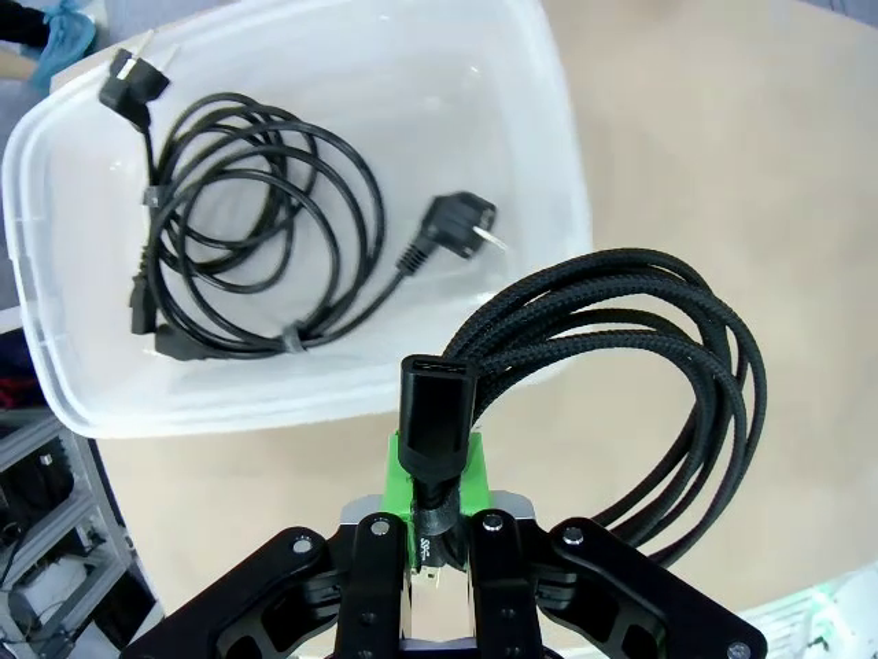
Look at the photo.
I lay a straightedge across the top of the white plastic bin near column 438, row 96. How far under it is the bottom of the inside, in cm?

10.4

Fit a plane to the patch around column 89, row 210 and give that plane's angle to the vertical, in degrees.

8

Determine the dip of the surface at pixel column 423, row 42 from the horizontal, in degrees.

76

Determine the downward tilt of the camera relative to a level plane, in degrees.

78

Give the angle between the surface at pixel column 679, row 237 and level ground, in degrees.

0

